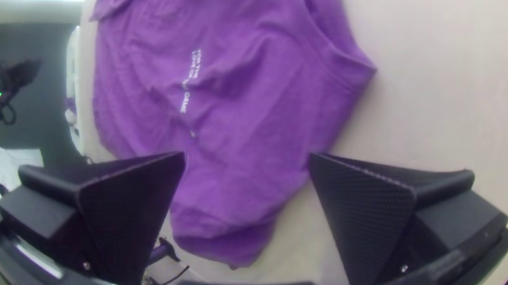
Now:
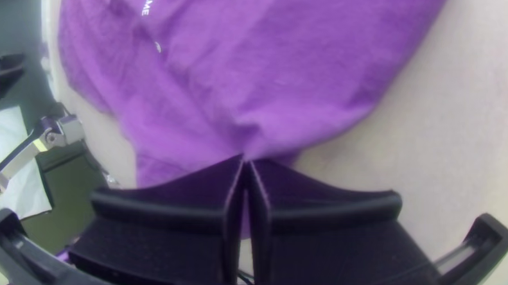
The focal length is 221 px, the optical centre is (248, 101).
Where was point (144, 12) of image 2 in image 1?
[182, 110]
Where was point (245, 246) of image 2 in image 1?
[251, 274]
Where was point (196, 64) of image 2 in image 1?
[218, 149]
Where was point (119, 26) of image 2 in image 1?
[157, 109]
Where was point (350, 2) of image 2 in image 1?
[299, 118]
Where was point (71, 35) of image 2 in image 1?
[108, 104]
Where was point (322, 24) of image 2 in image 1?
[284, 130]
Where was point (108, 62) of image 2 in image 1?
[147, 134]
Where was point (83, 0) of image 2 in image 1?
[122, 80]
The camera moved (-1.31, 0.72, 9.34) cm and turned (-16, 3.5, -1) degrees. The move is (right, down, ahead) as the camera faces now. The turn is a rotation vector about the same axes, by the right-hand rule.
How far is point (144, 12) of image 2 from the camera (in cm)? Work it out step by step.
Same point in image 1: (182, 110)
Lens distortion: too large to triangulate
Depth by eye ≈ 13.7 cm
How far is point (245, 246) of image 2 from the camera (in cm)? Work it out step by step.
Same point in image 1: (251, 274)
Lens distortion: too large to triangulate
Depth by eye ≈ 21.2 cm
